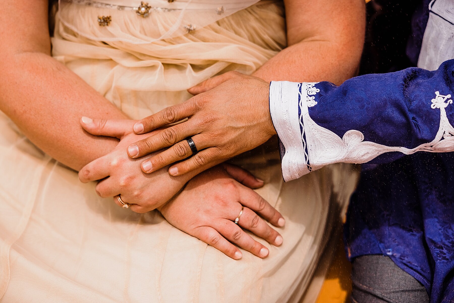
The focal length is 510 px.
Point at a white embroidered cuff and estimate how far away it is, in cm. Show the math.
Location: (288, 127)
Opposite edges: (281, 81), (297, 177)
Size in the image = sqrt((297 - 281)^2 + (177 - 81)^2) = 97 px
Actual size: about 12.5 cm
Depth = focal length * actual size / size in the image = 510 * 12.5 / 97 = 65.7 cm
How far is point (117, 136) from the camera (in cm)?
73.1
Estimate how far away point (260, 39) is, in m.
0.815
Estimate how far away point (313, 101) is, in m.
0.629
